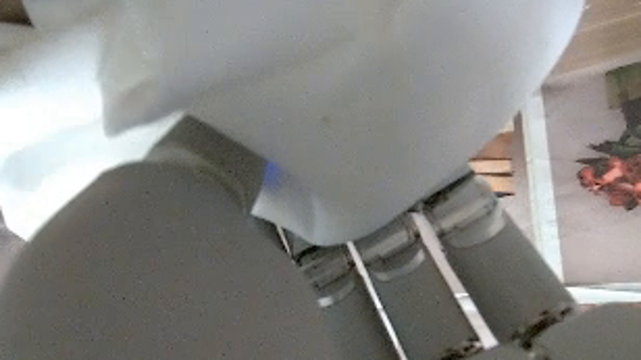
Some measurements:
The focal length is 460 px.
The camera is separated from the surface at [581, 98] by 43.0 centimeters.
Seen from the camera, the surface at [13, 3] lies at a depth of 11.6 centimeters.
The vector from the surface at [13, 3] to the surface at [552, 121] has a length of 42.9 centimeters.
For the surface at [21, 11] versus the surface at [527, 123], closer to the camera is the surface at [21, 11].
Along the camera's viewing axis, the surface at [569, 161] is 43.4 centimeters out.
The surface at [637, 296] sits 41.3 centimeters from the camera.
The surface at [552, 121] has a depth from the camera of 43.8 centimeters.
